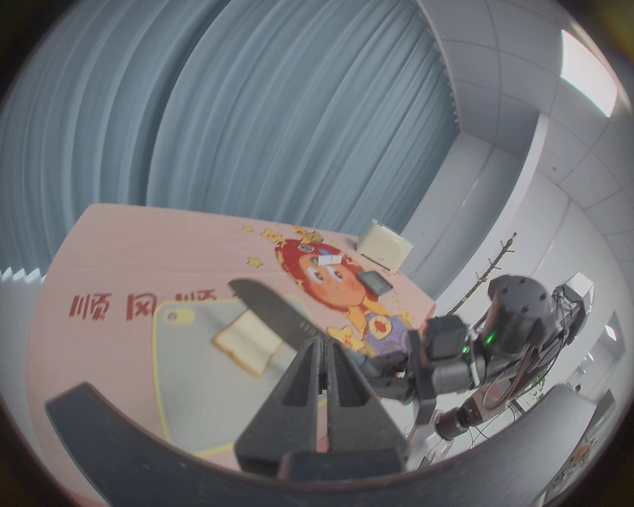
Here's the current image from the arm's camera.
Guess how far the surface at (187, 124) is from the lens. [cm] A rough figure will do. 55 cm, roughly.
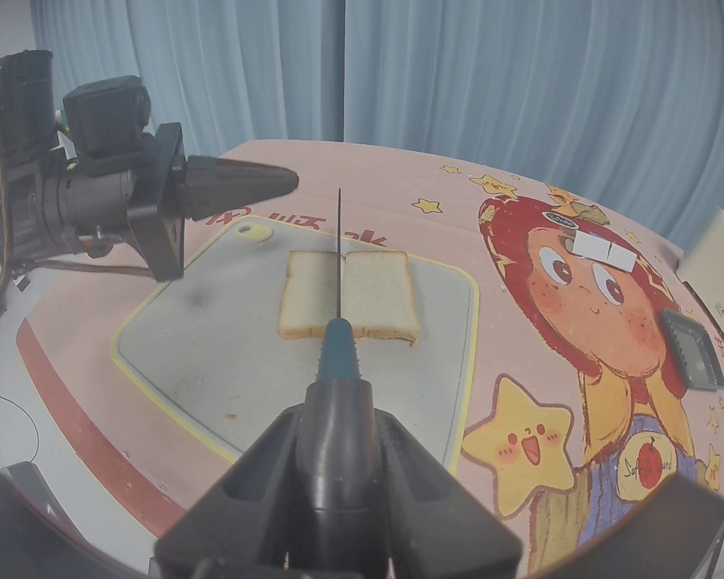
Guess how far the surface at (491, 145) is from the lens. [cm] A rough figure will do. 78 cm, roughly.
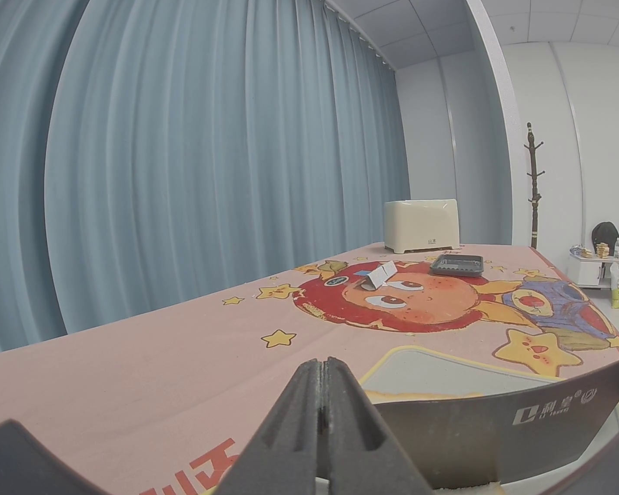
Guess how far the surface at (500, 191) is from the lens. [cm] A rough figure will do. 199 cm, roughly.
